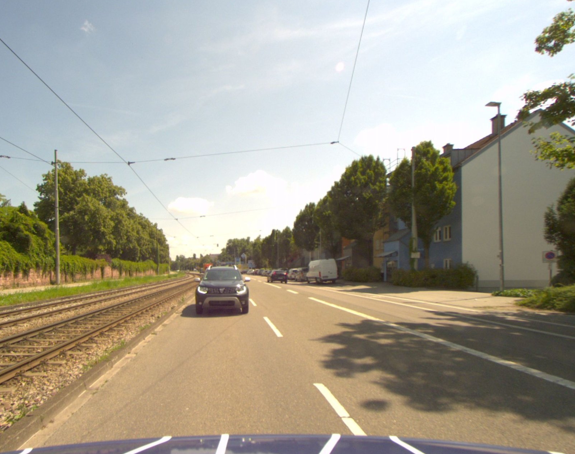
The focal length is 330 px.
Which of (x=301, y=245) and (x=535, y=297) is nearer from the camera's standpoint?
(x=535, y=297)

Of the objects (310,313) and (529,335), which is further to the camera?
(310,313)

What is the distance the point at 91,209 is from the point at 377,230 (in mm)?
34288

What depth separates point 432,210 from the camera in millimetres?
26068

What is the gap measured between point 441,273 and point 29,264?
100ft

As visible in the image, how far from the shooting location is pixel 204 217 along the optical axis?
1032 inches

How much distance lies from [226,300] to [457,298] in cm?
1390

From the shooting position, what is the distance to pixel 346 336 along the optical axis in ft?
25.7

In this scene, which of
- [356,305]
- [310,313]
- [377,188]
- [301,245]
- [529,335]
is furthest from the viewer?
[301,245]

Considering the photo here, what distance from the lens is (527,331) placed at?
9.58m

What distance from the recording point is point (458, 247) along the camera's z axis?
28254 mm

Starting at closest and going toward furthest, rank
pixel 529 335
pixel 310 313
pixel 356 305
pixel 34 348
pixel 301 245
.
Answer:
pixel 34 348 < pixel 529 335 < pixel 310 313 < pixel 356 305 < pixel 301 245

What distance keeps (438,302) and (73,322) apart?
52.3 feet

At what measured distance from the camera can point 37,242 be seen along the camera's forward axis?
72.8 feet

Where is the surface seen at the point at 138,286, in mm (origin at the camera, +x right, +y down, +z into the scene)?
(-13892, 5469, 28089)

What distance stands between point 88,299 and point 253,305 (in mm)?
9585

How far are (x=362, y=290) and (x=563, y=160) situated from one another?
1459 centimetres

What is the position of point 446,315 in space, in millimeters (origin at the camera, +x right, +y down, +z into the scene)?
(5341, 3141, 12296)

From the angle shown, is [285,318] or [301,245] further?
[301,245]

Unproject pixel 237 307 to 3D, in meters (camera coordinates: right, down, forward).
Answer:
(-1.62, 2.55, 10.11)

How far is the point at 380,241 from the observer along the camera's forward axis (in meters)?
41.2

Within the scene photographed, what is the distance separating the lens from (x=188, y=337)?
7.42 metres

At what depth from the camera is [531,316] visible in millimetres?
12699
